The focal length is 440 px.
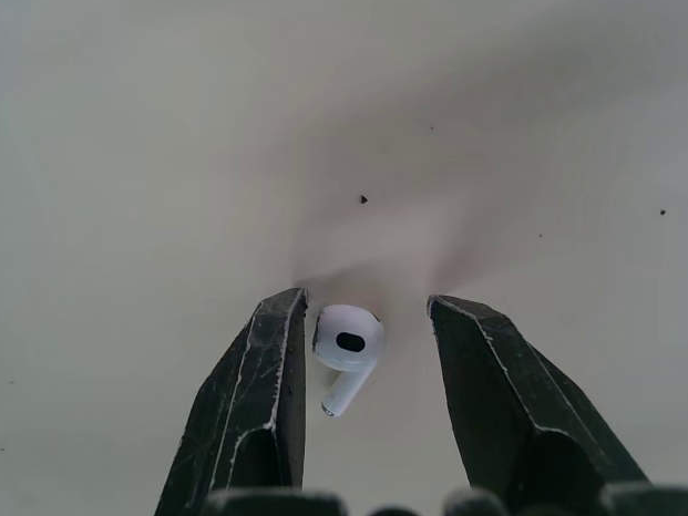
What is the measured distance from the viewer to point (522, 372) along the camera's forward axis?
6.7 cm

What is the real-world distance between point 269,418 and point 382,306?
0.179 feet

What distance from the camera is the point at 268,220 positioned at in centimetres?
10.3

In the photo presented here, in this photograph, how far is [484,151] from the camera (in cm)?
9.7

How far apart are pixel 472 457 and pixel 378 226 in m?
0.053

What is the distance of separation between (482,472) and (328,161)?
6.9 cm

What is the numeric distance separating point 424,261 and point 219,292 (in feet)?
0.169

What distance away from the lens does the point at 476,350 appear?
75mm

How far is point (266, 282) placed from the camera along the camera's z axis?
108 mm

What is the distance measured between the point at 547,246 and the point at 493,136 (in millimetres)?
30

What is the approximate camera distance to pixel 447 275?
0.107m

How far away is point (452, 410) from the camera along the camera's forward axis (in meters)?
0.087

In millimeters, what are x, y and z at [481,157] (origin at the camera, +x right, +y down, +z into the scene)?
(31, -23, 98)

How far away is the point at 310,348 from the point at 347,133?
0.052 meters

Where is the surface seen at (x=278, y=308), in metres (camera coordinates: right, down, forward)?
(-0.012, 0.009, 0.081)

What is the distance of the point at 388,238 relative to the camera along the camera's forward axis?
10.4 centimetres

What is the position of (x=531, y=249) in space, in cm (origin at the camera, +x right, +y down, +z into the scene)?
(4.5, -0.2, 10.5)

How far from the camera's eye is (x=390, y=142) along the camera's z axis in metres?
0.097
